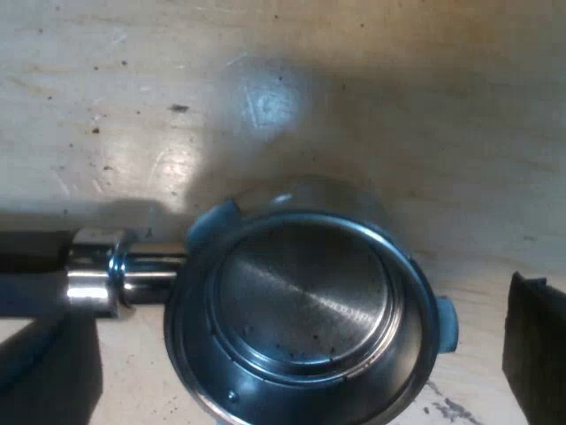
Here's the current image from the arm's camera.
The range from the camera to the dark handle at pixel (30, 269) is 6 in.
distance from the dark handle at pixel (30, 269) to point (518, 182) is roughly 5 in
The segment joining point (123, 280) and point (479, 339) has a length of 4 in.
Between point (86, 404) and point (123, 280), the one closer to the camera is point (86, 404).
